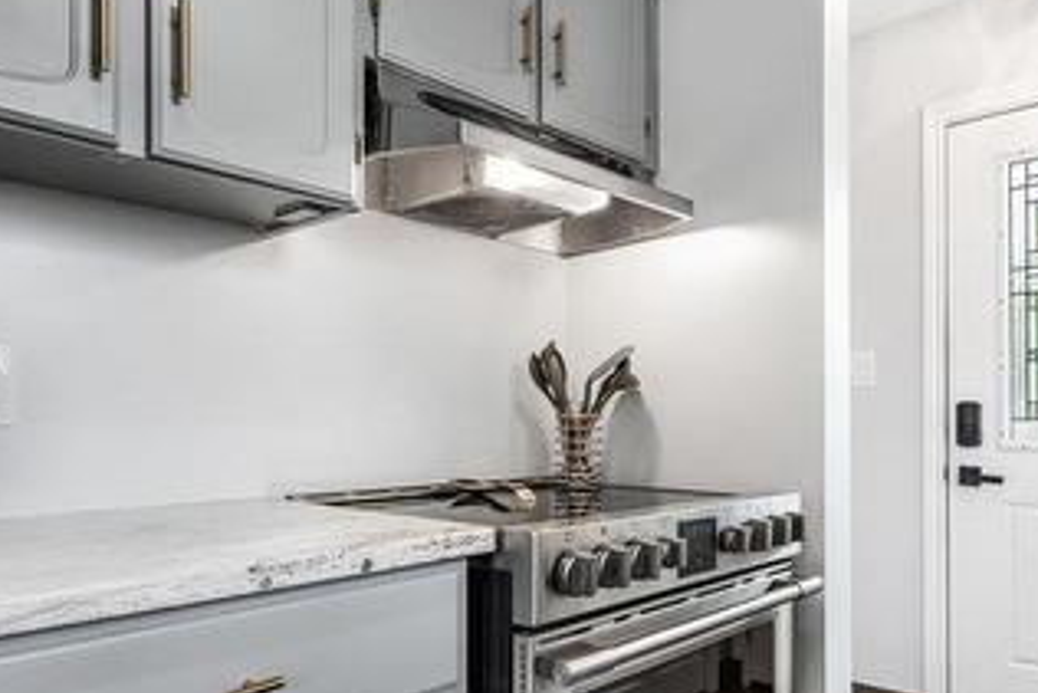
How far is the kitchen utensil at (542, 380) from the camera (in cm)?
200.0
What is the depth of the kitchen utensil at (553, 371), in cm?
199.1
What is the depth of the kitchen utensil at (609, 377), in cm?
193.2
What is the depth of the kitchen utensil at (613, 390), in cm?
195.5
